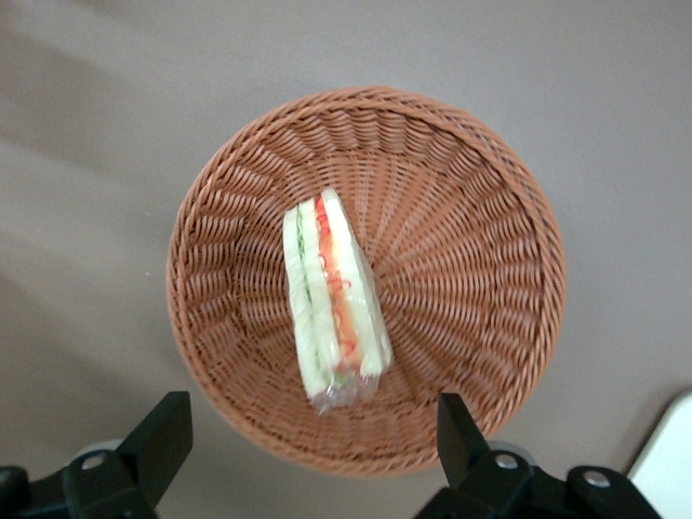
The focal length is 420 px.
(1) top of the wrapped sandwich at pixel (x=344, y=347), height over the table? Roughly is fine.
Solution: 13 cm
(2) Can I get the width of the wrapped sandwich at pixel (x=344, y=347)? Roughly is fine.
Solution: 6 cm
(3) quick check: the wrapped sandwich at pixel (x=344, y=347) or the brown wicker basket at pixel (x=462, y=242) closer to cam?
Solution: The wrapped sandwich
